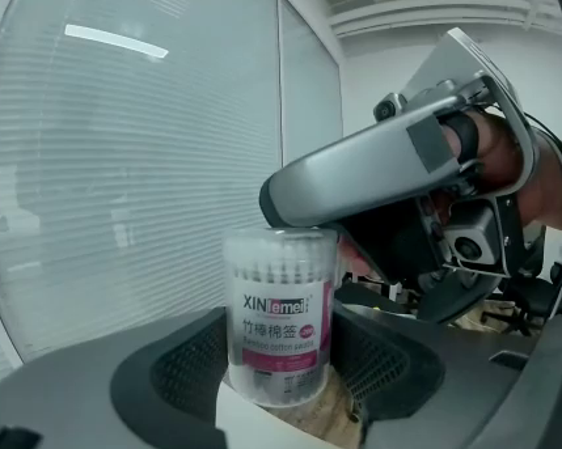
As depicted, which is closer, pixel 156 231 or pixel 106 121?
pixel 106 121

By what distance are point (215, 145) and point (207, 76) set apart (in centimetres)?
24.4

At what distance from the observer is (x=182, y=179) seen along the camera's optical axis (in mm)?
535

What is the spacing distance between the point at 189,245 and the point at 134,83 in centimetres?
49.0

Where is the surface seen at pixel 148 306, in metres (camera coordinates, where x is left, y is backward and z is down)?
(0.373, -0.477, 0.240)

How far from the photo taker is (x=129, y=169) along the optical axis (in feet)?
1.329

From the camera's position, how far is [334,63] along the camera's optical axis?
4.753ft

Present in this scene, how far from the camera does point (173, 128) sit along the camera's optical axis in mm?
484

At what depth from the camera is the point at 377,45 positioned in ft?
4.795

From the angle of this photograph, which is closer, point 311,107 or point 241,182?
point 241,182

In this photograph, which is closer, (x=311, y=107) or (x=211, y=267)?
(x=211, y=267)

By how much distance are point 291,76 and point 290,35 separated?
285 millimetres

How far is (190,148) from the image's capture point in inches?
21.25

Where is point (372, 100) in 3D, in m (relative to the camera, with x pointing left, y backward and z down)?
(-0.862, -1.551, -1.147)

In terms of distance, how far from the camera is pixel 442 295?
2.221 feet

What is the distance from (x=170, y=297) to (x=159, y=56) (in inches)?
28.11

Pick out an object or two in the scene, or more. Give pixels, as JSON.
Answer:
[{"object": "clear cotton swab container", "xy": [277, 313]}]

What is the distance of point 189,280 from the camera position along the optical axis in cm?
58.8
